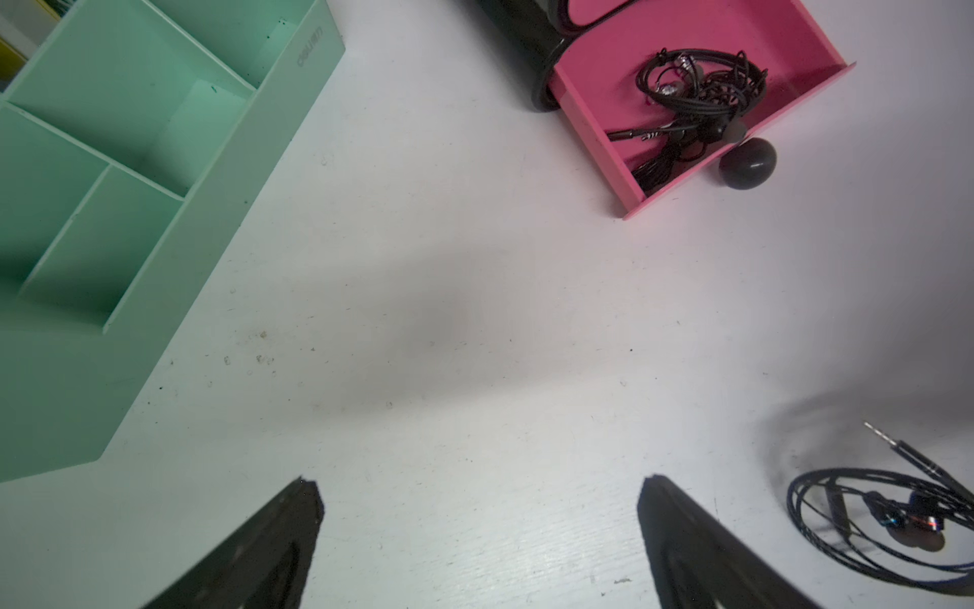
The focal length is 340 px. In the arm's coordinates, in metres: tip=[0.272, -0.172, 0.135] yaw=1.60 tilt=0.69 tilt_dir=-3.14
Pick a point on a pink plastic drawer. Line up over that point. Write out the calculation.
Pink plastic drawer: at (769, 28)
Where the gripper would land: (478, 431)
Gap right in the image ≈ 0.212 m
Gap up in the image ≈ 0.259 m
Image right, in the arm's axes = (cos(yaw), sin(yaw)) = (cos(1.60), sin(1.60)) = (-0.029, 1.000)
Image up, in the arm's axes = (-sin(yaw), cos(yaw)) = (-1.000, -0.029)
Move = gap right × image right + gap up × image up = 0.212 × (-0.029, 1.000) + 0.259 × (-1.000, -0.029) = (-0.265, 0.204) m
Target = tip + move = (0.272, -0.172) + (-0.265, 0.204) = (0.007, 0.032) m
Distance to move = √((-0.265)² + 0.204²) = 0.334 m
Lined up before moving (within 0.02 m)? 0.334 ≥ 0.02, so no
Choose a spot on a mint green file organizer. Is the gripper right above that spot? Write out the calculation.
Mint green file organizer: at (153, 108)
Where the gripper would land: (478, 431)
Gap right in the image ≈ -0.208 m
Gap up in the image ≈ 0.192 m
Image right, in the arm's axes = (cos(yaw), sin(yaw)) = (cos(1.60), sin(1.60)) = (-0.029, 1.000)
Image up, in the arm's axes = (-sin(yaw), cos(yaw)) = (-1.000, -0.029)
Move = gap right × image right + gap up × image up = -0.208 × (-0.029, 1.000) + 0.192 × (-1.000, -0.029) = (-0.186, -0.214) m
Target = tip + move = (0.272, -0.172) + (-0.186, -0.214) = (0.086, -0.386) m
Distance to move = √((-0.186)² + (-0.214)²) = 0.284 m
Lined up (within 0.02 m)? 0.284 ≥ 0.02, so no
